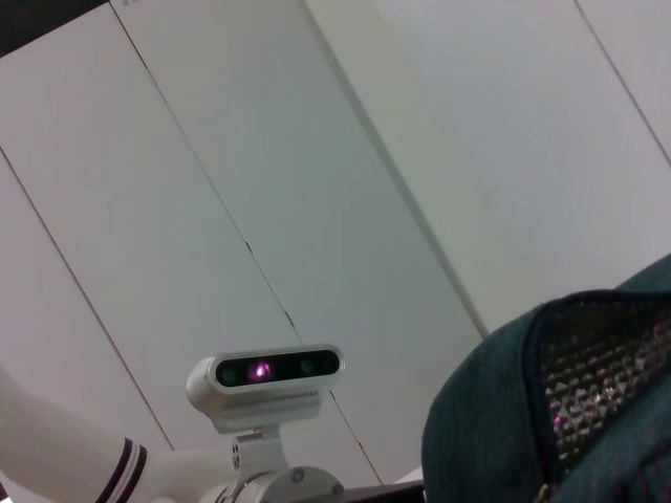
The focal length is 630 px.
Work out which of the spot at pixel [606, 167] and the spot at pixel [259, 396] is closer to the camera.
the spot at pixel [259, 396]
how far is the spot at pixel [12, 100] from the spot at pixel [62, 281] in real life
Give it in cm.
~41 centimetres
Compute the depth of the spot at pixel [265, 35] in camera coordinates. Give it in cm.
~141 centimetres
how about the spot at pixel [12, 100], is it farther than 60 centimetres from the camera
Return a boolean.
true
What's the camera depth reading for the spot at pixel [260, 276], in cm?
~139 centimetres
